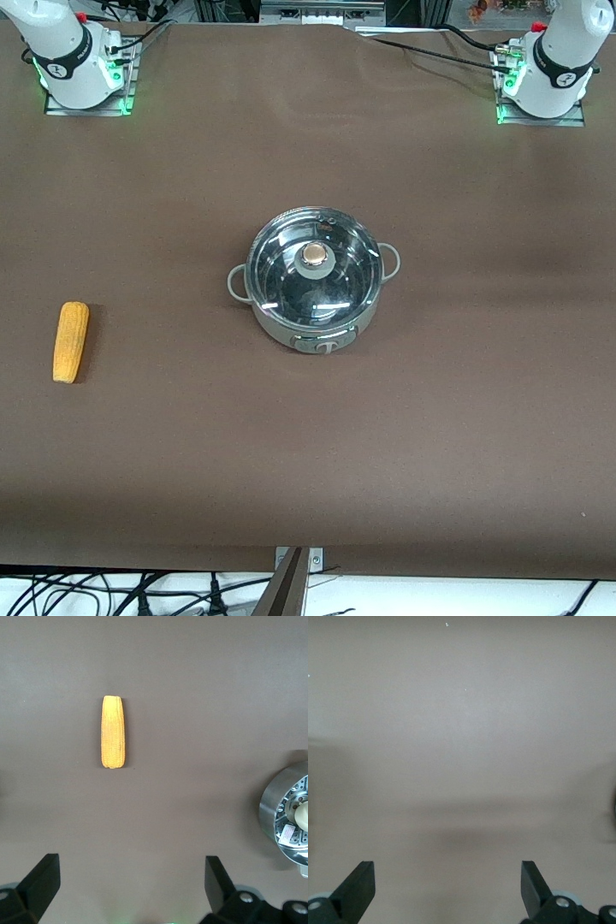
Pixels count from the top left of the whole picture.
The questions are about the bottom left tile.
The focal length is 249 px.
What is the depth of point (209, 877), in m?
0.14
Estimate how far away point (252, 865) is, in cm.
64.9
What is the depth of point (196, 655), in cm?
53.0
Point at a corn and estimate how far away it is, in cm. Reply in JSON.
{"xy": [113, 732], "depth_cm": 51.9}
